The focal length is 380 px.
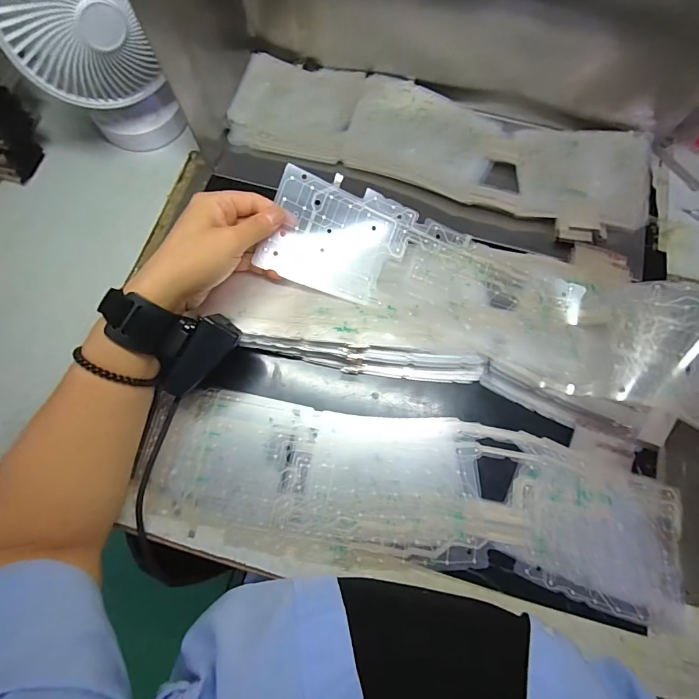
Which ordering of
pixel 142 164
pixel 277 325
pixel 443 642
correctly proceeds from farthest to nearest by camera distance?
pixel 142 164
pixel 443 642
pixel 277 325

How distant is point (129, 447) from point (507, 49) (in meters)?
0.526

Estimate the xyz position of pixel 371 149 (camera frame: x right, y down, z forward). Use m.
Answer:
(0.024, -0.220, 0.420)

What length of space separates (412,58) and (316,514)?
1.575 ft

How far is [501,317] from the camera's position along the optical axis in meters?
0.346

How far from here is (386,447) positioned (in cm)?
34.2

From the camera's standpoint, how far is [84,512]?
0.285 metres

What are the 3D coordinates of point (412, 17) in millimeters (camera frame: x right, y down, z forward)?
(64, -335, 387)

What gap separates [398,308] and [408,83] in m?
0.287

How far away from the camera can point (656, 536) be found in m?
0.323

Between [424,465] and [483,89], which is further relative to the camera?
[483,89]

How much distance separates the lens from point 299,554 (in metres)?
0.316

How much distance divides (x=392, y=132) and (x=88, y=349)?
1.207ft

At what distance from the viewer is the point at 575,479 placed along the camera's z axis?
33.4 cm

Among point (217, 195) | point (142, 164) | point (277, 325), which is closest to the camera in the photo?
point (217, 195)

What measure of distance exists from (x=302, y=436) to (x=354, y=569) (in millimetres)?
116

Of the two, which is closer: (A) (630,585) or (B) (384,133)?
(A) (630,585)

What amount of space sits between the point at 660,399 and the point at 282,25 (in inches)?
20.39

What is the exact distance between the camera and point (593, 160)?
0.416 meters

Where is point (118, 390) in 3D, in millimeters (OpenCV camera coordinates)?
(-172, 30, 285)

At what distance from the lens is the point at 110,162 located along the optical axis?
17.12 inches

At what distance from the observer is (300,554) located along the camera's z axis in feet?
1.037

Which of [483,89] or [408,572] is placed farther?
[483,89]
